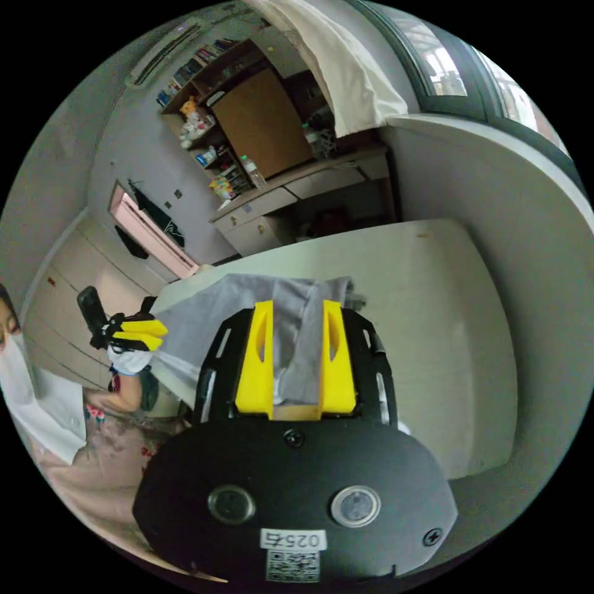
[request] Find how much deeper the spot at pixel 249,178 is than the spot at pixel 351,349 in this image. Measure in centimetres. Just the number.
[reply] 113.6
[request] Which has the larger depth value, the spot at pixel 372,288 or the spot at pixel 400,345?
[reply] spot at pixel 372,288
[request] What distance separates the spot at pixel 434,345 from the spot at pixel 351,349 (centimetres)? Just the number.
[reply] 18.4
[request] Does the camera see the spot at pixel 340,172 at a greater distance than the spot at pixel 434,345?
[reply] Yes.
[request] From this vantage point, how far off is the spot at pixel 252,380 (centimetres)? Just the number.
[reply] 6.7
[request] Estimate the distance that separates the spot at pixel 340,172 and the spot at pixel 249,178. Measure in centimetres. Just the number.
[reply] 83.4
